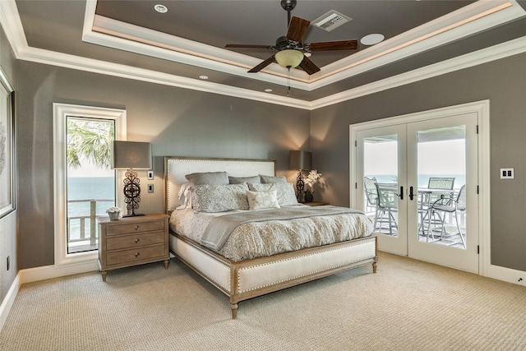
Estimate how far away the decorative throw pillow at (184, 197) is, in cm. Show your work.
Edge pixels: (185, 183), (184, 208)
True span ≈ 37.5 cm
Span in the image = √((185 - 184)² + (208 - 183)²) = 25 px
Focal length ≈ 290 px
Distance = focal length · true span / span in the image = 290 · 37.5 / 25 = 435.0 cm
